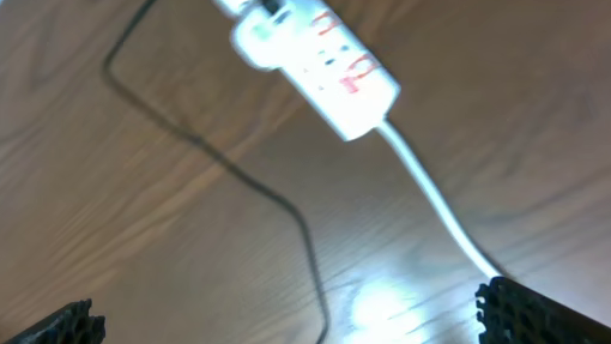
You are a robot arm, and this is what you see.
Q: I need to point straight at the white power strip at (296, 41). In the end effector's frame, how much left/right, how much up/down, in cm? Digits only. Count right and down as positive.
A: [+1.9, -3.9]
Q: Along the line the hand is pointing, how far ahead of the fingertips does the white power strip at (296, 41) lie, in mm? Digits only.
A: 299
